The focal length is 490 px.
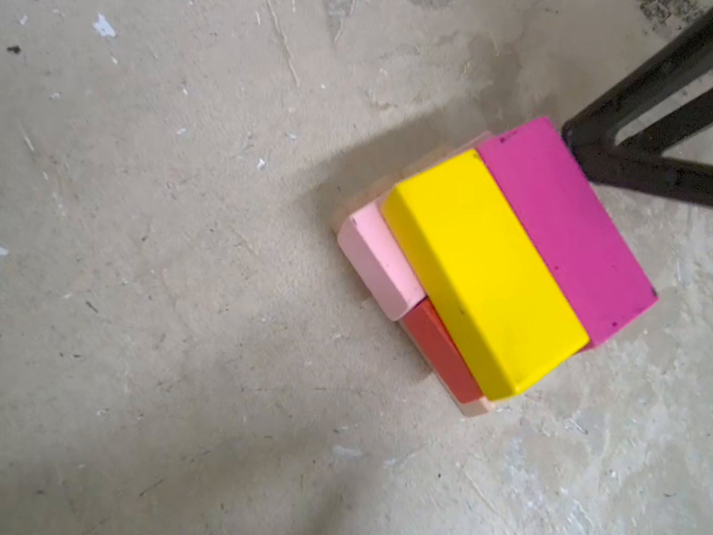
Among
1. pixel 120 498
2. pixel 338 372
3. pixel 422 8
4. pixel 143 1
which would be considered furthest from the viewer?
pixel 422 8

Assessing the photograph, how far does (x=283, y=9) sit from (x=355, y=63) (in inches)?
1.28

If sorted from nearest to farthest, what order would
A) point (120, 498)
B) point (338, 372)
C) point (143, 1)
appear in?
point (120, 498) → point (338, 372) → point (143, 1)

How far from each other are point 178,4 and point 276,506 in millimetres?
162

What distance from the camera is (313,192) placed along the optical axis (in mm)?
171

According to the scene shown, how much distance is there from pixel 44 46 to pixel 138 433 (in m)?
0.118

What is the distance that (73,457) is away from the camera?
0.409 feet

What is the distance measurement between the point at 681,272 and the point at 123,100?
22.1cm

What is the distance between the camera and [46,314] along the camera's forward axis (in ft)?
0.443

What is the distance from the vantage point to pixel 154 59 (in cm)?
17.2

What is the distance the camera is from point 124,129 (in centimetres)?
16.0

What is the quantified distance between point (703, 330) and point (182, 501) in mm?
204

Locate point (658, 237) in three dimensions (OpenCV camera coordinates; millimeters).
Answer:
(128, -11, 208)

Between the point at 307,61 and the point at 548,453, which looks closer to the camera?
the point at 548,453

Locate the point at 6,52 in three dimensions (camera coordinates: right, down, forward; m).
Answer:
(-0.108, -0.061, 0.159)

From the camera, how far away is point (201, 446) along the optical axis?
0.437ft

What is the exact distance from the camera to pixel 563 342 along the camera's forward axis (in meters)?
0.125

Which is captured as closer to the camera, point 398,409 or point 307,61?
point 398,409

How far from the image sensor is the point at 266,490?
134mm

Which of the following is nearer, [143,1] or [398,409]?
[398,409]

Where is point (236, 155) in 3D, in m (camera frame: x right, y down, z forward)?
(-0.040, -0.034, 0.168)

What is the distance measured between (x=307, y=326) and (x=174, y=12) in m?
0.115

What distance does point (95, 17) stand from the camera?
17.2cm
